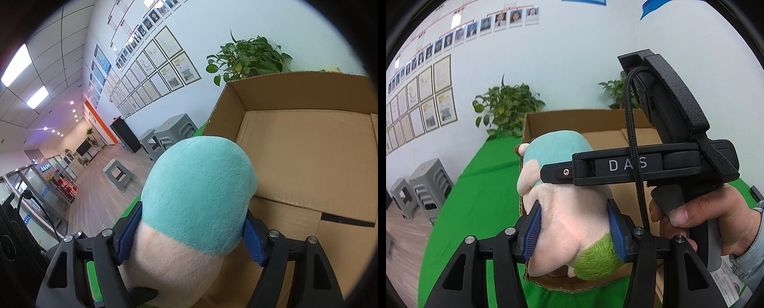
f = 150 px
the green-covered table at column 480, row 189 depth (from camera):
44.1 centimetres.
the plush toy at column 565, row 208 z-depth:
9.8 centimetres.
point column 556, row 235 depth:
8.8 centimetres.
real distance the green-covered table at column 480, row 189 to point column 567, row 224:
48.9 centimetres.
depth reading for point column 567, row 224:
9.3 centimetres.
point column 491, row 223 observed depth:
32.5 centimetres.
